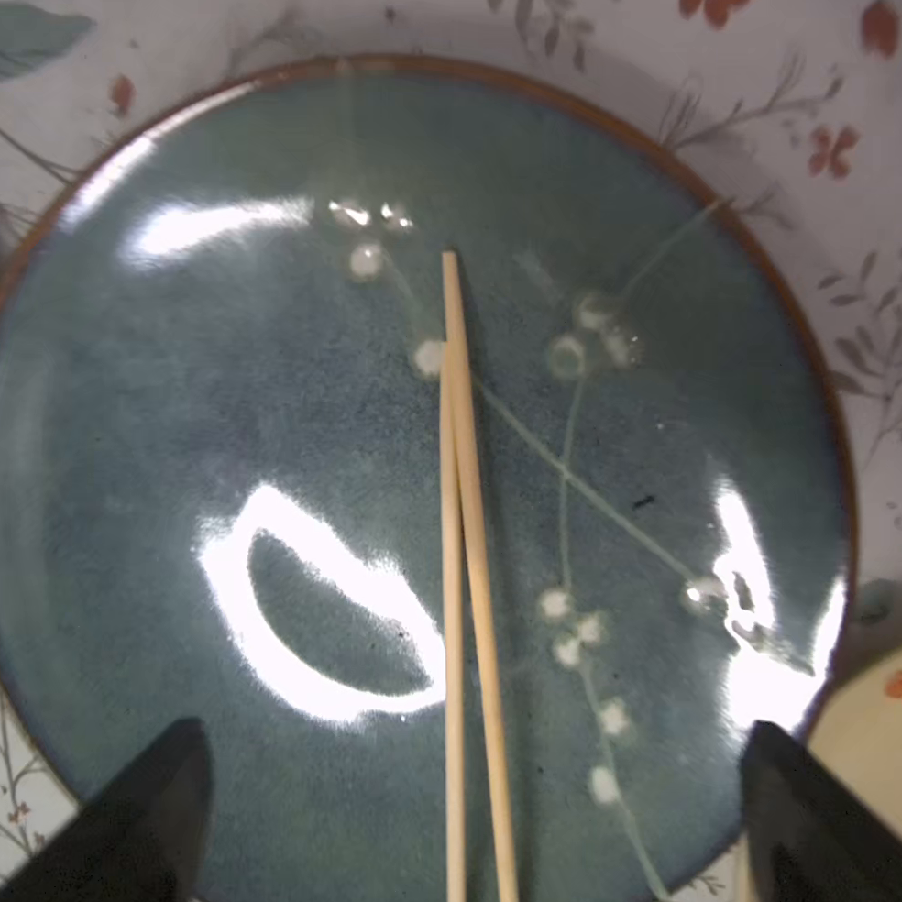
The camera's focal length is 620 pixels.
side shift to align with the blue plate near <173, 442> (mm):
left 78
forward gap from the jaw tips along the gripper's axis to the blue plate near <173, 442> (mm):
74
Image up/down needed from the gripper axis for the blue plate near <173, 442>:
up
